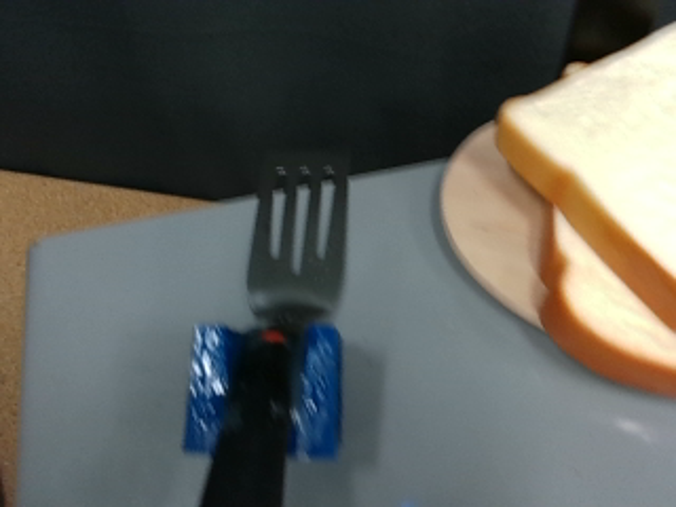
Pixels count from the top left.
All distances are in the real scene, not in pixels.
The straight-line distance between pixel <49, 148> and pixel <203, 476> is seventeen inches.
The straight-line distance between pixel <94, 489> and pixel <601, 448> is seven inches.
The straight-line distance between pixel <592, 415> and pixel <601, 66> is five inches.
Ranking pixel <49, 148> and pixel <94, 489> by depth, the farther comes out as pixel <49, 148>.
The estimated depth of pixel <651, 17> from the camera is ten inches.
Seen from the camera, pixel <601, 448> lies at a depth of nine inches.
